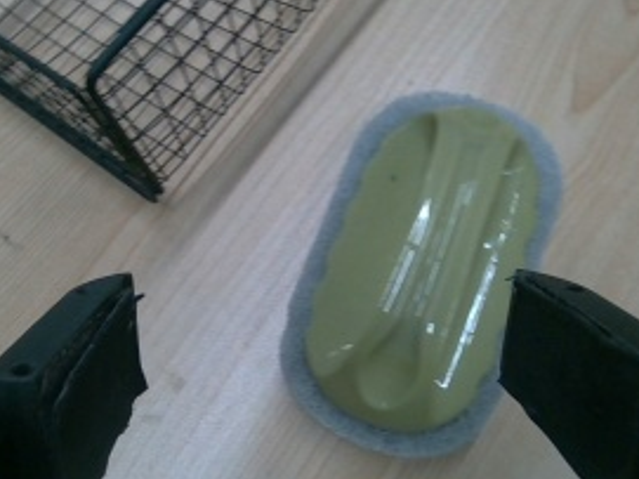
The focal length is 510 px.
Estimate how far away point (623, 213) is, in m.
0.202
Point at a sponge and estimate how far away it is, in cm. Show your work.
Pixel: (439, 215)
Opposite edges: (364, 447), (472, 101)
Size in the image = √((472 - 364)² + (447 - 101)²) = 362 px
True size ≈ 13.3 cm
Depth = focal length × true size / size in the image = 510 × 13.3 / 362 = 18.7 cm
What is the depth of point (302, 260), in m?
0.210
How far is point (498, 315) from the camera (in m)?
0.171
